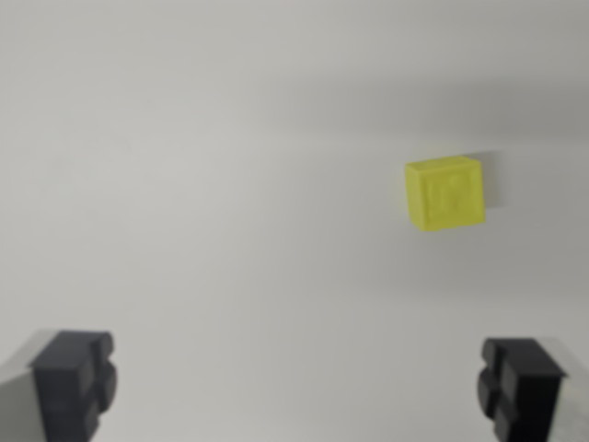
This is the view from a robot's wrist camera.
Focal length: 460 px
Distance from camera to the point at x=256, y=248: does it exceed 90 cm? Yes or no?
no
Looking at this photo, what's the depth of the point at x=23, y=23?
43.1 cm
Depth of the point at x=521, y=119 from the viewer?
43.7 cm
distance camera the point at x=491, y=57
42.5 cm
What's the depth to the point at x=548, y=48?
42.2 cm
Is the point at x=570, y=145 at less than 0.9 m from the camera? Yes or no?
yes
